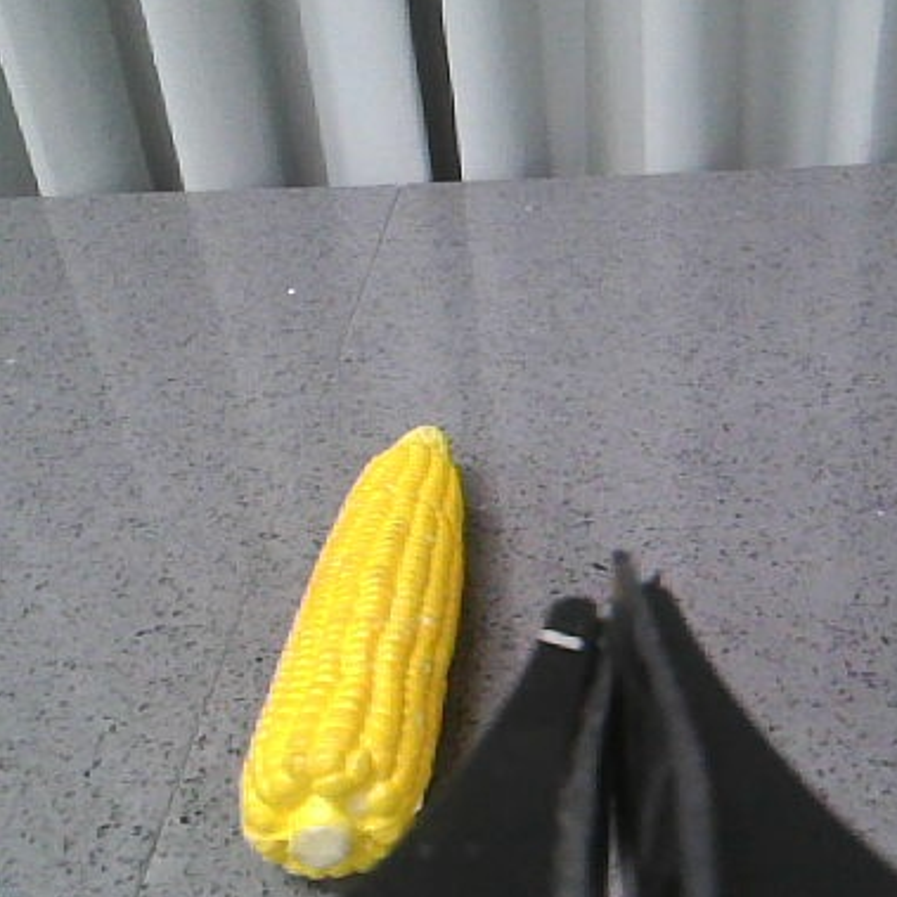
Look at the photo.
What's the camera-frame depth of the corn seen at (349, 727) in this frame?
The depth of the corn seen at (349, 727) is 0.292 m.

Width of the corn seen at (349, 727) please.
The width across the corn seen at (349, 727) works out to 0.044 m.

